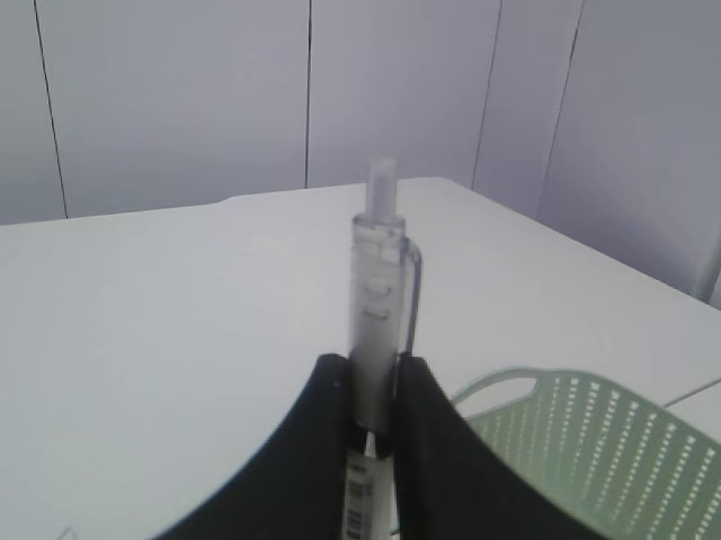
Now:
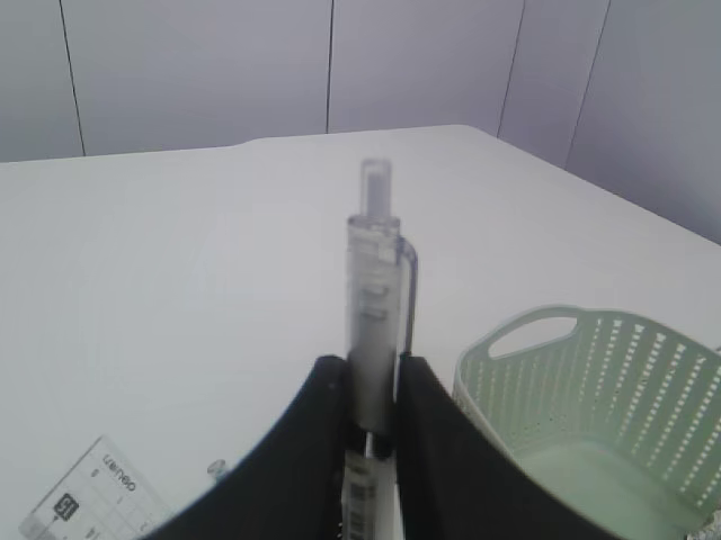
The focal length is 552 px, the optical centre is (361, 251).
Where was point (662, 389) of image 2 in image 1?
[621, 445]
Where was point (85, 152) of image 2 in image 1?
[67, 215]
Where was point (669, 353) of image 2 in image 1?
[624, 410]
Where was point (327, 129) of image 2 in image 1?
[306, 185]
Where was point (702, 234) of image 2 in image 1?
[668, 282]
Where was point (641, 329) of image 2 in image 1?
[597, 386]
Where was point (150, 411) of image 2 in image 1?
[126, 480]
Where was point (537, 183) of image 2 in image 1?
[509, 235]
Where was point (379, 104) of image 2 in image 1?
[356, 159]
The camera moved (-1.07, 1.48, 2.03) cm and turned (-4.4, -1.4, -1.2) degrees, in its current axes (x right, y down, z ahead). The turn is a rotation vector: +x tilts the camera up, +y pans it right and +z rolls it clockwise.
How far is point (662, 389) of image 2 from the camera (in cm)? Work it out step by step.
Match in image 1: (621, 445)
Lens distortion: small
Without the rotation = (621, 445) rotated by (4.4, 1.4, 1.2) degrees = (628, 406)
Disparity in x = 628 - 662 = -34 px
Pixels from centre = 628 - 361 = 267 px
Depth = (focal length * move right - pixels from centre * move ahead) / disparity = (552 * (-1.07) - 267 * 2.03) / (-34) = (-590.64 - 542.01) / (-34) = -1132.65 / (-34) = 33.3 cm
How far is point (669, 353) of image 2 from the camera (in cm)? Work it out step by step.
Match in image 1: (624, 410)
Lens distortion: small
Without the rotation = (624, 410) rotated by (4.4, 1.4, 1.2) degrees = (633, 372)
Disparity in x = 633 - 669 = -36 px
Pixels from centre = 633 - 361 = 272 px
Depth = (focal length * move right - pixels from centre * move ahead) / disparity = (552 * (-1.07) - 272 * 2.03) / (-36) = (-590.64 - 552.16) / (-36) = -1142.8 / (-36) = 31.7 cm
